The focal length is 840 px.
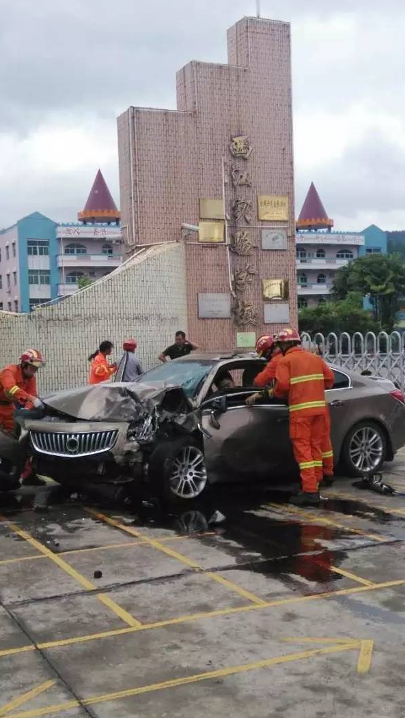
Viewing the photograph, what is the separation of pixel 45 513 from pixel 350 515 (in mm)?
2962

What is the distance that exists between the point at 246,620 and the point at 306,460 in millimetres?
3492

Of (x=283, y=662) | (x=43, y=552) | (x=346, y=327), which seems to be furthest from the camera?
(x=346, y=327)

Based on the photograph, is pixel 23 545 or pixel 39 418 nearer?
pixel 23 545

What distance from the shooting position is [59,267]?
78.4 meters

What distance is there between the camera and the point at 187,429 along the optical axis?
8.43 meters

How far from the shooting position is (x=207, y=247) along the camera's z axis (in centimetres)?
1742

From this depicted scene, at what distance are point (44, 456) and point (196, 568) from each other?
2.76 m

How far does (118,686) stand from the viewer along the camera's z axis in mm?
4106

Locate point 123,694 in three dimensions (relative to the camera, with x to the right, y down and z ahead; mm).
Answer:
(-376, 1605, 4012)

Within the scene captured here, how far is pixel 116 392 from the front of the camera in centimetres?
866

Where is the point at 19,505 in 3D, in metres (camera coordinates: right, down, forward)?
(-1.90, 1.52, 8.71)

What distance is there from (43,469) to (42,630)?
373 centimetres

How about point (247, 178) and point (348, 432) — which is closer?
point (348, 432)

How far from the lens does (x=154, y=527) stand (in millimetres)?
7595

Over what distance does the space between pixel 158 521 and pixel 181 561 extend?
57.8 inches

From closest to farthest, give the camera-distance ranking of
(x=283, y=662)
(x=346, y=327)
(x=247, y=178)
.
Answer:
(x=283, y=662)
(x=247, y=178)
(x=346, y=327)

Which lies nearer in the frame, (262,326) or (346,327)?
(262,326)

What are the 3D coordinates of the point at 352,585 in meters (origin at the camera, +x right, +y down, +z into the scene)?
(1.01, 1.53, 5.64)

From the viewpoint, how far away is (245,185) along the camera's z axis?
17.7 meters

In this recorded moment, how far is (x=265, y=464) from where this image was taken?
884cm

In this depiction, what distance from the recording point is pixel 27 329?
15140mm

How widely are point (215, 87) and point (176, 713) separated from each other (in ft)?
50.7
